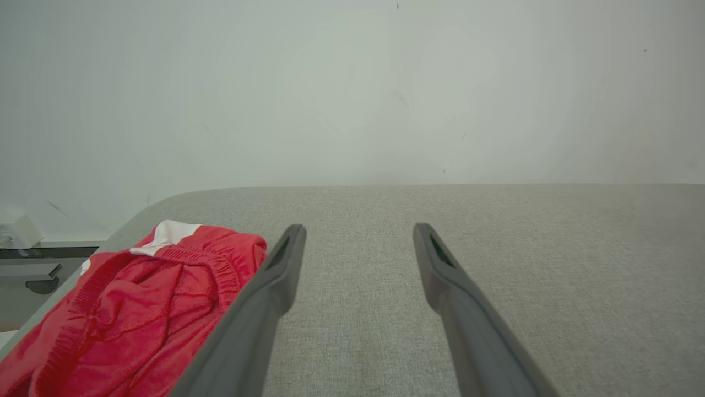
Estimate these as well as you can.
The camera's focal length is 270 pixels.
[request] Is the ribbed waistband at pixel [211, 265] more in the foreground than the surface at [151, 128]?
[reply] Yep
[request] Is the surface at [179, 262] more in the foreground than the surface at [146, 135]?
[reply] Yep
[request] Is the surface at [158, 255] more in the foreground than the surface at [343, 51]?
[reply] Yep
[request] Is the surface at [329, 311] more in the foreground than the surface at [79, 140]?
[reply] Yep
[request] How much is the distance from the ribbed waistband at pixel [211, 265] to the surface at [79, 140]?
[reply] 0.664 metres
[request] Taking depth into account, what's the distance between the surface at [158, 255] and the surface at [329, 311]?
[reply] 0.149 metres
